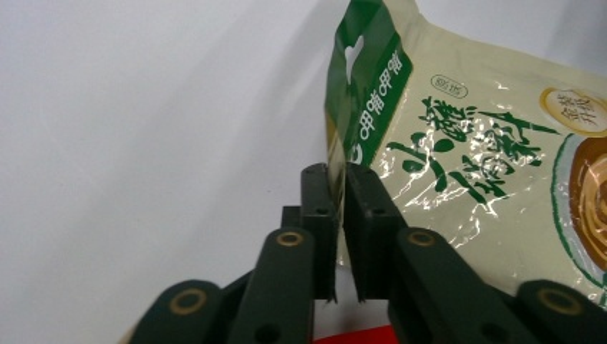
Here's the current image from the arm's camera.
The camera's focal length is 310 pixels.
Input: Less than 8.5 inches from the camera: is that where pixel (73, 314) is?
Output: yes
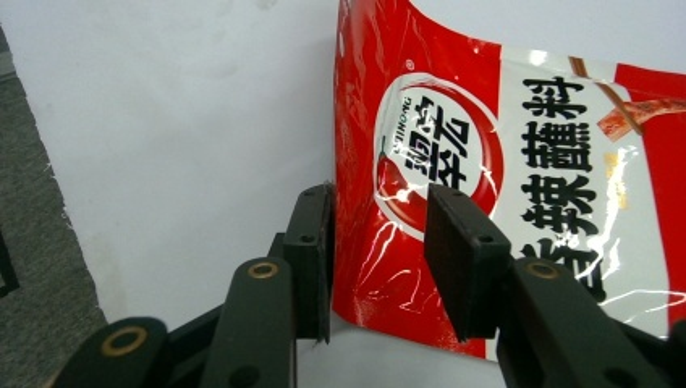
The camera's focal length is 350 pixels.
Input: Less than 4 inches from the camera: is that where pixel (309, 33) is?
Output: no
